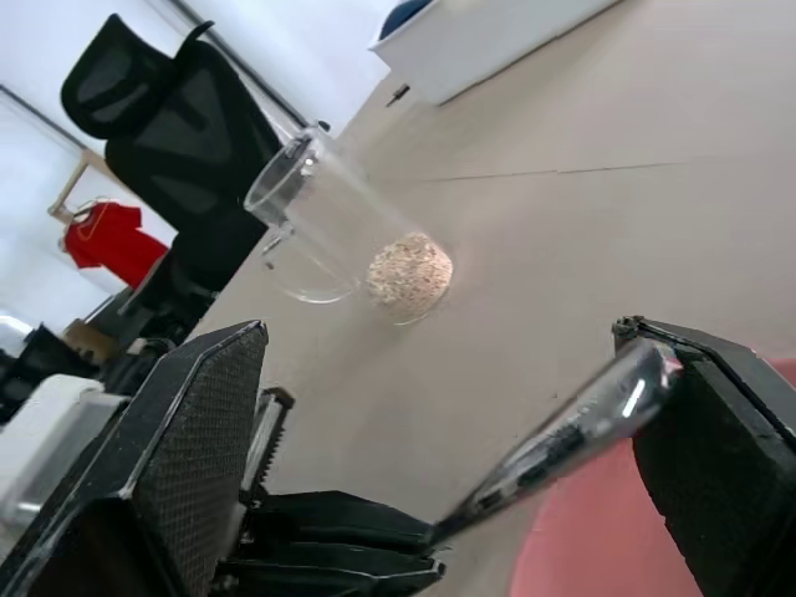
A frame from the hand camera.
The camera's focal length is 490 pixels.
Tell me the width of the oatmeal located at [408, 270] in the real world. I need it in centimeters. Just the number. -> 5.1
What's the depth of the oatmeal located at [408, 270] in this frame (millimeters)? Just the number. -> 298
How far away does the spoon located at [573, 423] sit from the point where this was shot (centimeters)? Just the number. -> 7.8
